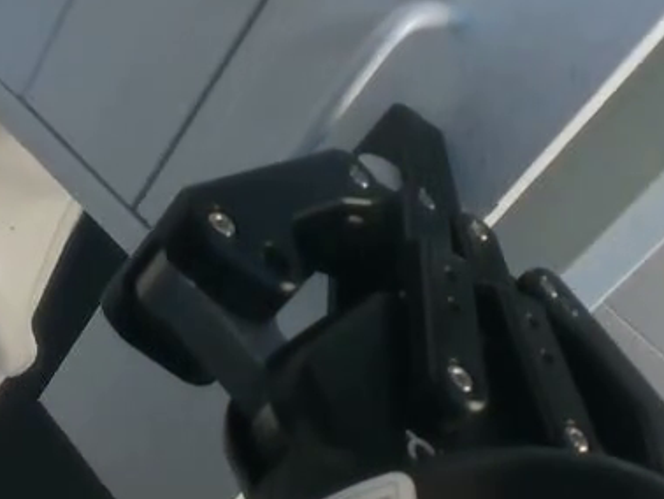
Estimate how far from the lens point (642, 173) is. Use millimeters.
367 mm
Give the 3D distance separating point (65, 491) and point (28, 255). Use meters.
0.397 m
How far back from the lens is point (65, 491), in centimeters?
114.9 cm
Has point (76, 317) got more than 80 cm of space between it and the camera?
Yes
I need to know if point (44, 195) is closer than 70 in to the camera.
Yes
